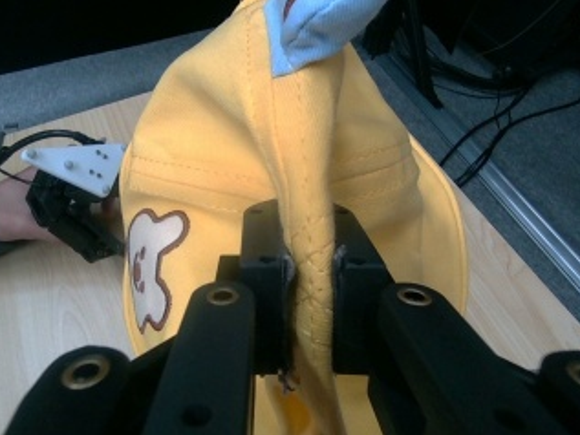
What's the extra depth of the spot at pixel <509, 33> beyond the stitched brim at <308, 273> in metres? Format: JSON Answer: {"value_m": 1.22}
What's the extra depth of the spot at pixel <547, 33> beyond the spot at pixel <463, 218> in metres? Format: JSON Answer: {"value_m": 0.80}
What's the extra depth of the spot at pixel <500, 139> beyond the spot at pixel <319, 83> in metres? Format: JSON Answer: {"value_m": 1.31}
